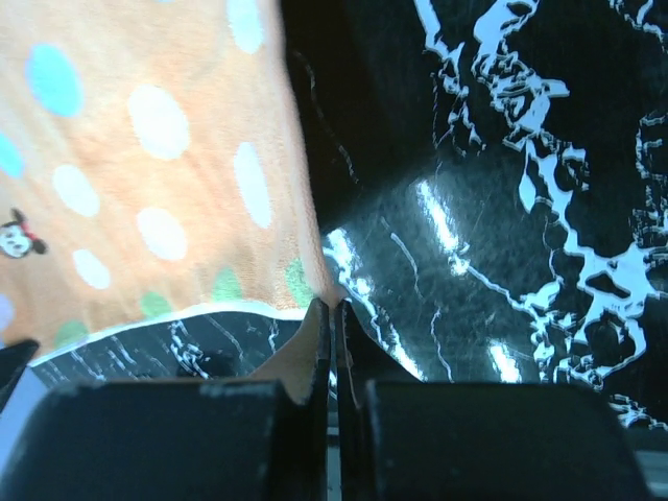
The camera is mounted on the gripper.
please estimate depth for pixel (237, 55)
19.9 centimeters
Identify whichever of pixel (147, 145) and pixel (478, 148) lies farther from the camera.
pixel (147, 145)
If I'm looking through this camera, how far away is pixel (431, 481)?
2.9 centimeters
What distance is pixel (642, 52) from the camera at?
13.3 centimeters
